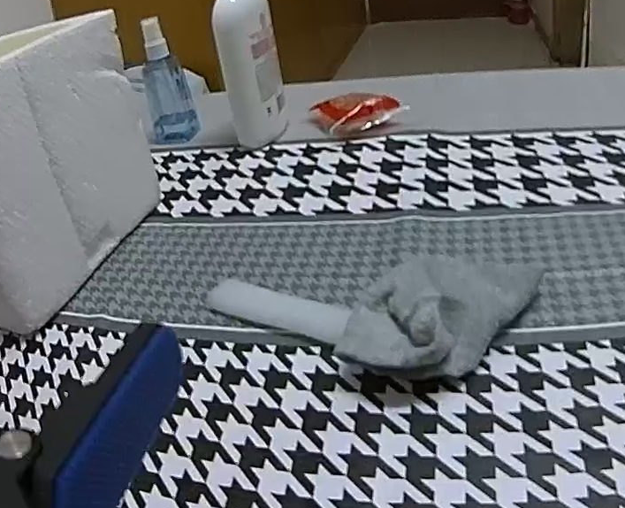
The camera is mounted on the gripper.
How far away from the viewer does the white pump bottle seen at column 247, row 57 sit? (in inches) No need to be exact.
17 inches.
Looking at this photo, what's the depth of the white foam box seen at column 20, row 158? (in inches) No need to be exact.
12 inches.
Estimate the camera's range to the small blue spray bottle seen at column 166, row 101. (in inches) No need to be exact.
20 inches.
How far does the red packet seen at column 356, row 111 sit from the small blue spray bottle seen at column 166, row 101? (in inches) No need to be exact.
8 inches.
